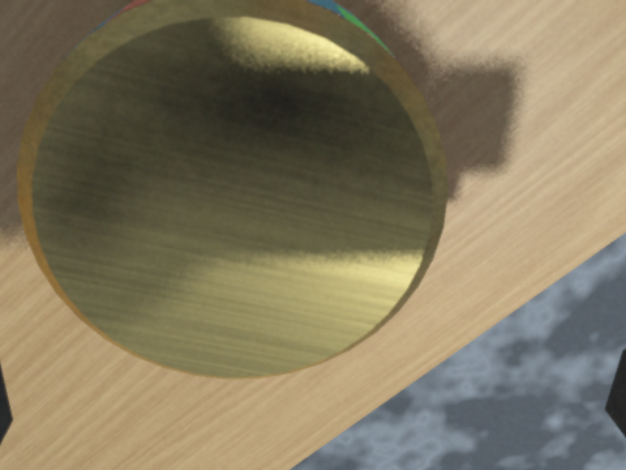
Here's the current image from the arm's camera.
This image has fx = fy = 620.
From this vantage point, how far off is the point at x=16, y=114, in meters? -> 0.143 m
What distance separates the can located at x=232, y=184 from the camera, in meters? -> 0.117 m
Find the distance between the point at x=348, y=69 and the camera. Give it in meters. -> 0.109 m
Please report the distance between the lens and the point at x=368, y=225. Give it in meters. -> 0.123 m
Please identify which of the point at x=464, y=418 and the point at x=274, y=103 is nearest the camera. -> the point at x=274, y=103
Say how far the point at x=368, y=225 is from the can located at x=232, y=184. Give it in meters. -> 0.028 m
